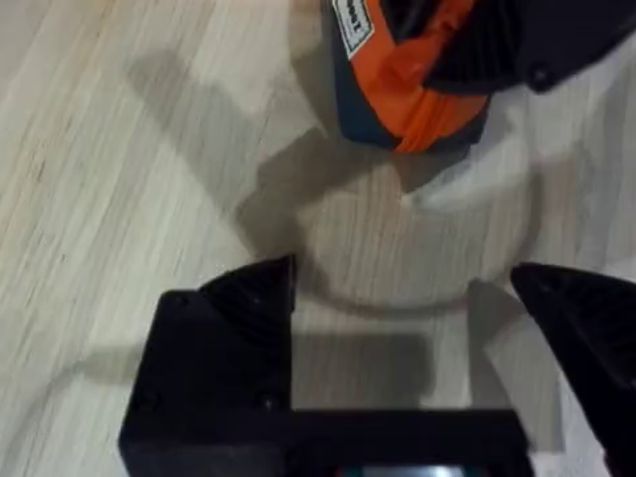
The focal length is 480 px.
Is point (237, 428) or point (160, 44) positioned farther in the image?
point (160, 44)

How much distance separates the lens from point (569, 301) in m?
0.18

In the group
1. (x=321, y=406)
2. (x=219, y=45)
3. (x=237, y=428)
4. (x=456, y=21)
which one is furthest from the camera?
(x=219, y=45)

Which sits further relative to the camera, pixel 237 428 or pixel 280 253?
pixel 280 253

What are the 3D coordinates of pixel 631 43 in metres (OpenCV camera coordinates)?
(0.193, -0.120, 0.308)

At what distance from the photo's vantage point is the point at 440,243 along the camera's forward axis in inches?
10.16

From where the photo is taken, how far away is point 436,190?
0.875ft

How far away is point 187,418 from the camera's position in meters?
0.11

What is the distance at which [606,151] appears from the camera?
283 mm

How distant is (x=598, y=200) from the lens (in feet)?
0.90

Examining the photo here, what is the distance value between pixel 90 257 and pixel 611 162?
0.29 m

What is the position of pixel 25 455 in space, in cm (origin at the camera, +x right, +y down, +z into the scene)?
(-13.1, 9.7, 21.0)

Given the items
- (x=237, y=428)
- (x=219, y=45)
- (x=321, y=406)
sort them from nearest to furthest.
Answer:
(x=237, y=428) < (x=321, y=406) < (x=219, y=45)

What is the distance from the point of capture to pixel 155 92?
0.27 metres

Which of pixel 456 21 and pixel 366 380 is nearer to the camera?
pixel 456 21

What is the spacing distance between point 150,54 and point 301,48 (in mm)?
87

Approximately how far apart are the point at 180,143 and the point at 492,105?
179 mm

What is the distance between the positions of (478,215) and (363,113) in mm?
83

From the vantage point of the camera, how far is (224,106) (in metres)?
0.27

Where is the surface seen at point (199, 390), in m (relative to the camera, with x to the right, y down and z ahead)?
(-0.032, 0.041, 0.127)

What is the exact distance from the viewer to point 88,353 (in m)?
0.23

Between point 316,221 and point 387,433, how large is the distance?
0.16m

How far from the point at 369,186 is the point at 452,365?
0.332ft
